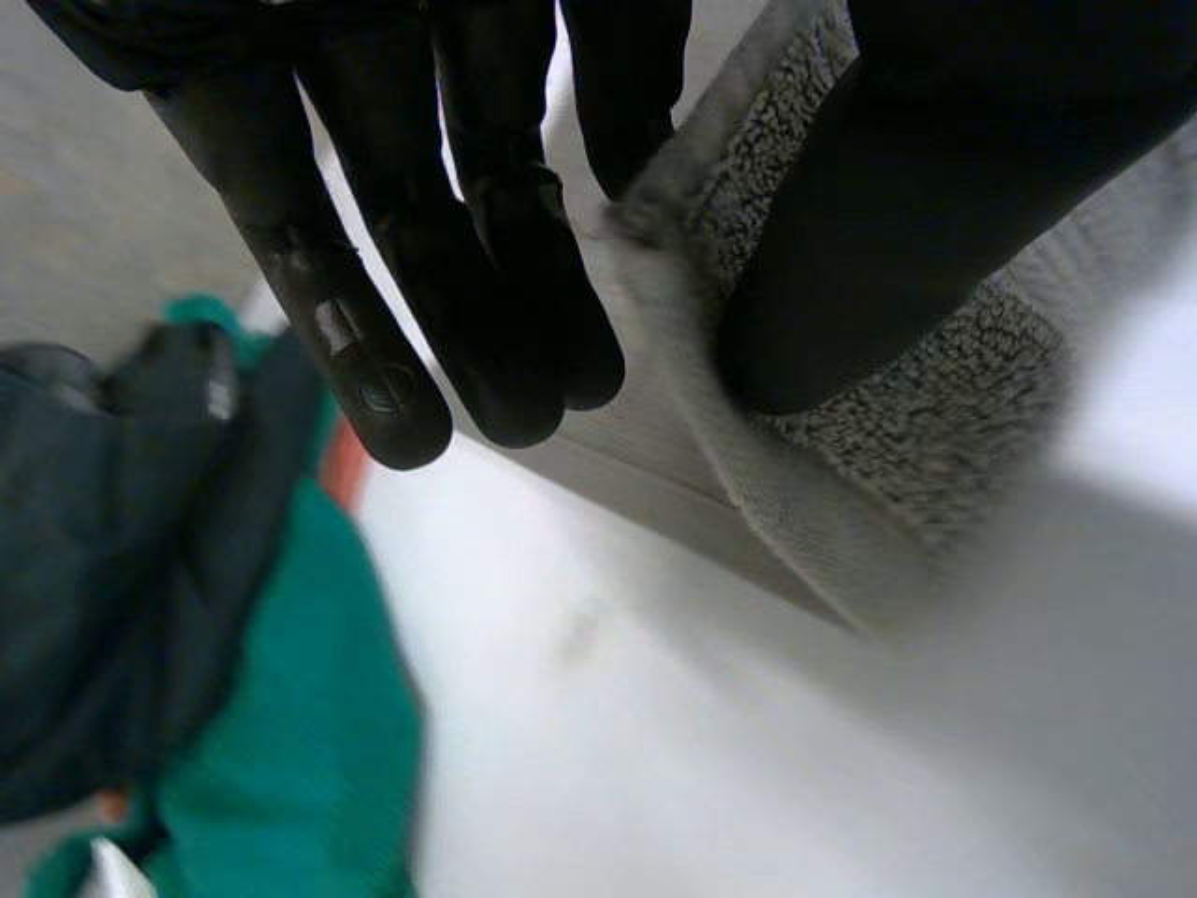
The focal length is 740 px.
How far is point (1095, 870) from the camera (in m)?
0.193
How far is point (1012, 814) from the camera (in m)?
0.205
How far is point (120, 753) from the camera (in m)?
0.358
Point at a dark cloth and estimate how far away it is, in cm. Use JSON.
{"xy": [152, 472], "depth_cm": 33.0}
